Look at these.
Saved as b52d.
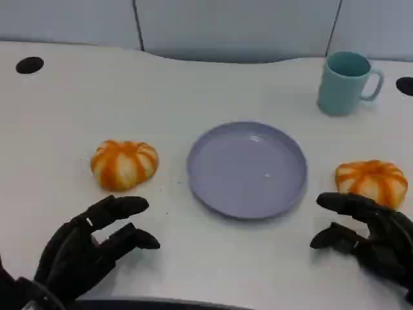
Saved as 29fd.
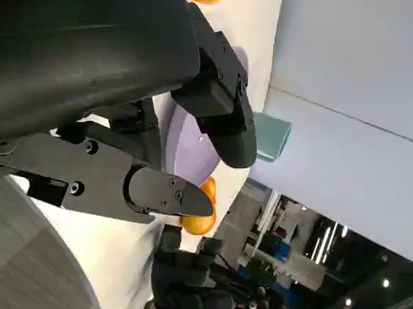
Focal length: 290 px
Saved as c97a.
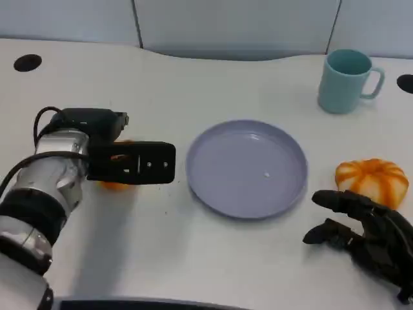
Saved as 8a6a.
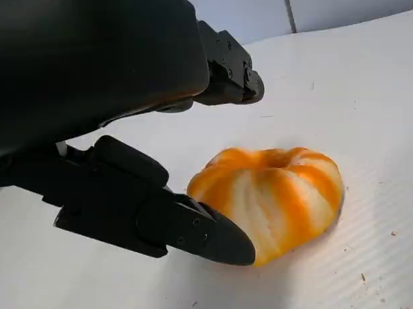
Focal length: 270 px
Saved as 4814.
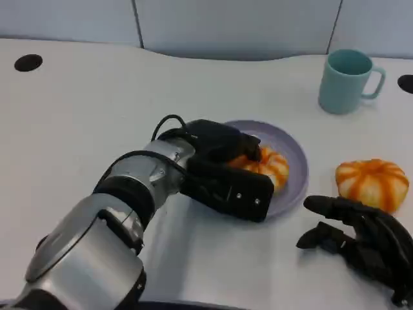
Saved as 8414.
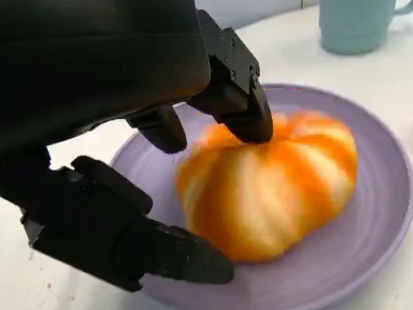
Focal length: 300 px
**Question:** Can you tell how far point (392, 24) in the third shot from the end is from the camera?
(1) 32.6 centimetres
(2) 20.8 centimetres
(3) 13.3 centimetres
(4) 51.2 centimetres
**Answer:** 1

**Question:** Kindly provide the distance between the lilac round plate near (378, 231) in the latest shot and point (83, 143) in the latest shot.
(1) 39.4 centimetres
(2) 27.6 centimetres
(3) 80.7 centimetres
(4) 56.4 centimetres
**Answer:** 2

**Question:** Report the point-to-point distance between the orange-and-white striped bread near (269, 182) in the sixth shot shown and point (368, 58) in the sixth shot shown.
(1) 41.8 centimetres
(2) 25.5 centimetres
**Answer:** 2

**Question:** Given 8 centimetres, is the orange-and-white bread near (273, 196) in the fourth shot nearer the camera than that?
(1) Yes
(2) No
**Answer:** 2

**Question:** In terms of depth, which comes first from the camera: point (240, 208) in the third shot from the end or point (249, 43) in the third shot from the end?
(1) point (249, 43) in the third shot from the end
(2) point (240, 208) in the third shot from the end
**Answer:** 2

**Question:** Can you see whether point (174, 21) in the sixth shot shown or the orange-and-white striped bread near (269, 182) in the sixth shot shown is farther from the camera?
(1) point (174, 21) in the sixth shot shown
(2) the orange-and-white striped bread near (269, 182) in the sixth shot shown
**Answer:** 2

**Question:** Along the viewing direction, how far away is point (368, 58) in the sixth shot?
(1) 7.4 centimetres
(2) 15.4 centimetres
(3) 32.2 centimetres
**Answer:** 3

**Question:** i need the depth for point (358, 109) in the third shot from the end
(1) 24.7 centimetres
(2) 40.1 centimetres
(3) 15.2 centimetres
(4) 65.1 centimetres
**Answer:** 1

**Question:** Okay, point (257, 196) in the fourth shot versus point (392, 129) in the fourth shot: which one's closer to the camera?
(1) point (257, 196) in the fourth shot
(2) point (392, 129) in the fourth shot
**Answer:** 1

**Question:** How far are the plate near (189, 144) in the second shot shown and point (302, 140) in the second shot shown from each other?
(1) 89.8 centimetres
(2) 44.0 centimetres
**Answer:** 2

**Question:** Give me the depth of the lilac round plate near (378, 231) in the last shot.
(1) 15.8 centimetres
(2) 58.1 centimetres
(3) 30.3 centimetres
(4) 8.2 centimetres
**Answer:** 1

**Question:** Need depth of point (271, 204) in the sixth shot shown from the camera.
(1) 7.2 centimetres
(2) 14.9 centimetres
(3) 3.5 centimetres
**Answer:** 2

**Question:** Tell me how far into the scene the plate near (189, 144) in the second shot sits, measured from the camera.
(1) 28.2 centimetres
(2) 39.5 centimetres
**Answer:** 2

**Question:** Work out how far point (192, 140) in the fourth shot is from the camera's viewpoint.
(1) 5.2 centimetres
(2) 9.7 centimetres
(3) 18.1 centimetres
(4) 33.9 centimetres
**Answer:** 4

